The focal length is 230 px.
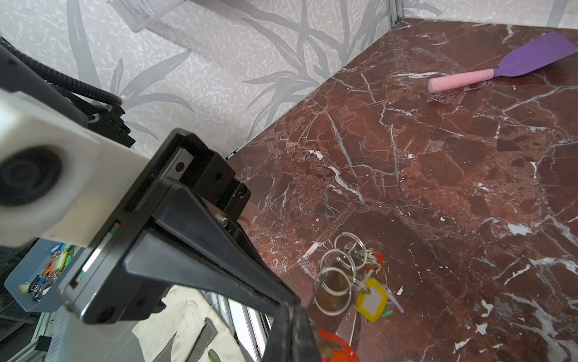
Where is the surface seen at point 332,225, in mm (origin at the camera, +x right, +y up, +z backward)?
(75, -72, -407)

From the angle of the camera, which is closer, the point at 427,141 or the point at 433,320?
the point at 433,320

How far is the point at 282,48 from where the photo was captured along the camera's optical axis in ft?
2.238

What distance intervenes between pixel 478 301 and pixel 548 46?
16.58 inches

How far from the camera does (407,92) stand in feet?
1.696

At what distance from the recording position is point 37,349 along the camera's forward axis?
1.748 feet

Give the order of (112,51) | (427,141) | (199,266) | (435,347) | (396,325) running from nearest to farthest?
(199,266) → (435,347) → (396,325) → (427,141) → (112,51)

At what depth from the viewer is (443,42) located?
563mm

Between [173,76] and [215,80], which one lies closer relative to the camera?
[173,76]

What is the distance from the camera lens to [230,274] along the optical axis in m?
0.110

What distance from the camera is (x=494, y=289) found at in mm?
268

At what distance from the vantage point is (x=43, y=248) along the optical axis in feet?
2.115

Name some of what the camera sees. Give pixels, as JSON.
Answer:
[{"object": "red key", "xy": [338, 352]}]

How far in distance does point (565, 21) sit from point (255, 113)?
69.9 centimetres

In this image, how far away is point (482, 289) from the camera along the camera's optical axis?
27.2 centimetres

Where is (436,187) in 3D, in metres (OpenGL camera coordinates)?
(0.229, -0.010, -0.365)

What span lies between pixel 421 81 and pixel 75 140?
0.600 metres

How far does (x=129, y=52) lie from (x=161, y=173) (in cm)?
58.0
